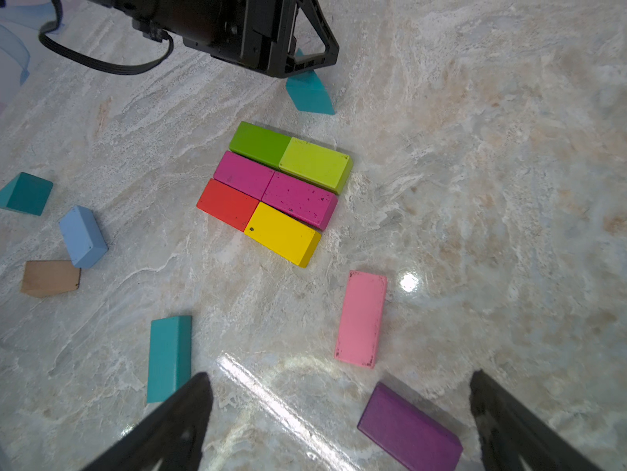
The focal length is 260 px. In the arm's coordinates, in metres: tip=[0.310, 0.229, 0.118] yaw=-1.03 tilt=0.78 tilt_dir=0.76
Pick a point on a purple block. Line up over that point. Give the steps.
Purple block: at (408, 433)
Going straight down, the gripper lands at: (375, 355)
Gap right in the image ≈ 0.020 m
Gap up in the image ≈ -0.042 m
Image right, in the arm's axes = (cos(yaw), sin(yaw)) = (cos(-1.03), sin(-1.03)) = (0.515, -0.857)
Image up, in the arm's axes = (-sin(yaw), cos(yaw)) = (0.857, 0.515)
Move = gap right · image right + gap up · image up = 0.020 · (0.515, -0.857) + (-0.042) · (0.857, 0.515) = (-0.026, -0.039) m
New position = tip + move = (0.310, 0.229) + (-0.026, -0.039) = (0.284, 0.190) m
Distance to move = √((-0.026)² + (-0.039)²) = 0.047 m
Already lined up (within 0.02 m)? 0.047 ≥ 0.02, so no
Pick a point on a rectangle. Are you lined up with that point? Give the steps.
Rectangle: at (278, 191)
Going straight down, the gripper lands at: (375, 355)
Gap right in the image ≈ -0.082 m
Gap up in the image ≈ 0.122 m
Image right, in the arm's axes = (cos(yaw), sin(yaw)) = (cos(-1.03), sin(-1.03)) = (0.515, -0.857)
Image up, in the arm's axes = (-sin(yaw), cos(yaw)) = (0.857, 0.515)
Move = gap right · image right + gap up · image up = -0.082 · (0.515, -0.857) + 0.122 · (0.857, 0.515) = (0.062, 0.133) m
New position = tip + move = (0.310, 0.229) + (0.062, 0.133) = (0.372, 0.362) m
Distance to move = √(0.062² + 0.133²) = 0.147 m
Lined up (within 0.02 m)? 0.147 ≥ 0.02, so no
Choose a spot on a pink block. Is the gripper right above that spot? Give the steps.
Pink block: at (361, 318)
Going straight down, the gripper lands at: (375, 355)
Gap right in the image ≈ -0.009 m
Gap up in the image ≈ 0.023 m
Image right, in the arm's axes = (cos(yaw), sin(yaw)) = (cos(-1.03), sin(-1.03)) = (0.515, -0.857)
Image up, in the arm's axes = (-sin(yaw), cos(yaw)) = (0.857, 0.515)
Move = gap right · image right + gap up · image up = -0.009 · (0.515, -0.857) + 0.023 · (0.857, 0.515) = (0.015, 0.020) m
New position = tip + move = (0.310, 0.229) + (0.015, 0.020) = (0.325, 0.249) m
Distance to move = √(0.015² + 0.020²) = 0.025 m
Lined up (within 0.02 m)? 0.025 ≥ 0.02, so no
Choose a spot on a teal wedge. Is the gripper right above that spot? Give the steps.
Teal wedge: at (311, 95)
Going straight down, the gripper lands at: (375, 355)
Gap right in the image ≈ -0.052 m
Gap up in the image ≈ 0.205 m
Image right, in the arm's axes = (cos(yaw), sin(yaw)) = (cos(-1.03), sin(-1.03)) = (0.515, -0.857)
Image up, in the arm's axes = (-sin(yaw), cos(yaw)) = (0.857, 0.515)
Move = gap right · image right + gap up · image up = -0.052 · (0.515, -0.857) + 0.205 · (0.857, 0.515) = (0.149, 0.150) m
New position = tip + move = (0.310, 0.229) + (0.149, 0.150) = (0.459, 0.379) m
Distance to move = √(0.149² + 0.150²) = 0.211 m
Lined up (within 0.02 m)? 0.211 ≥ 0.02, so no
